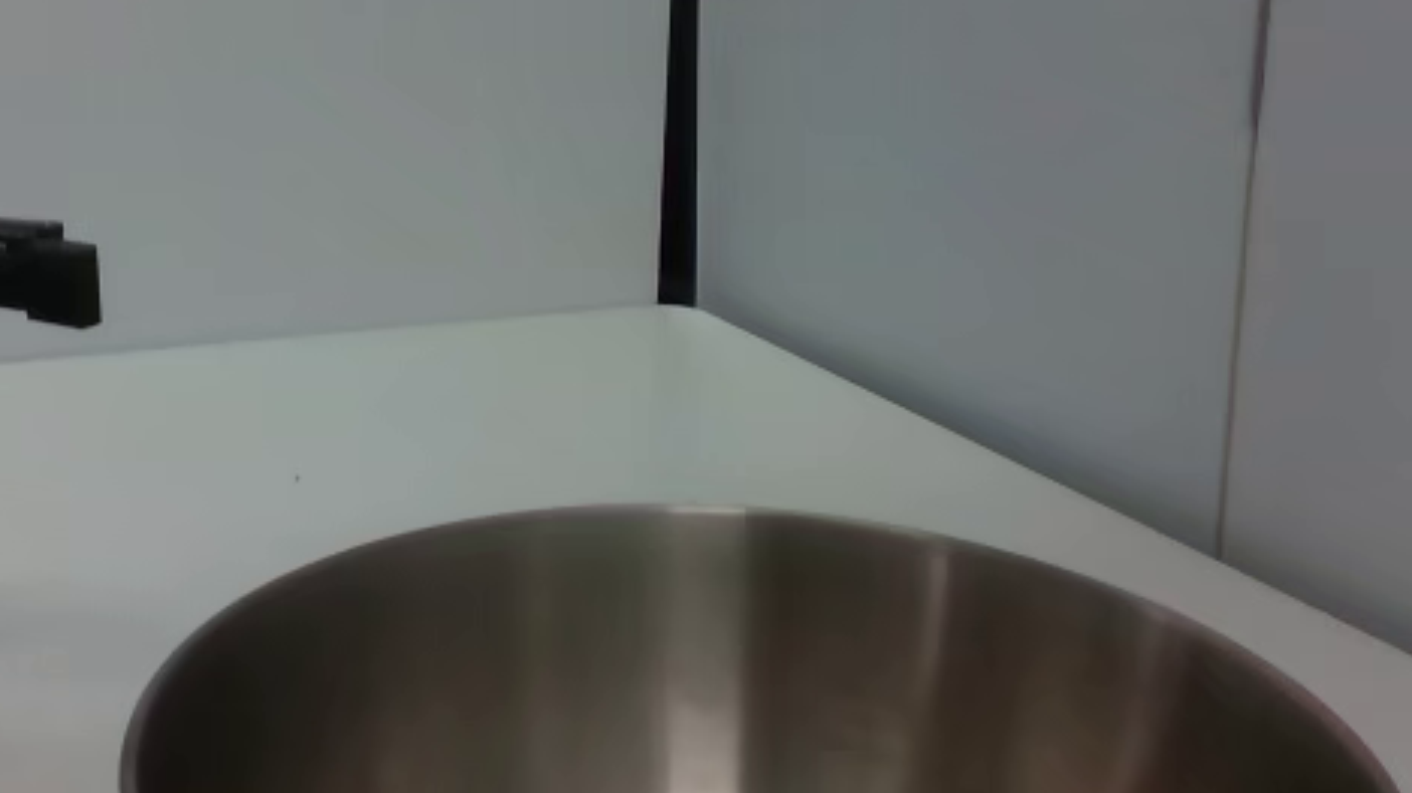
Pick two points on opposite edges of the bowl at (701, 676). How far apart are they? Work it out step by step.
True size ≈ 22.0 cm
Edge pixels: (131, 725), (1347, 725)
Size in pixels = 1347 - 131 = 1216 px
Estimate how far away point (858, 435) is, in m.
0.801
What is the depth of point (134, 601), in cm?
61.1
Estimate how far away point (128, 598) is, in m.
0.613
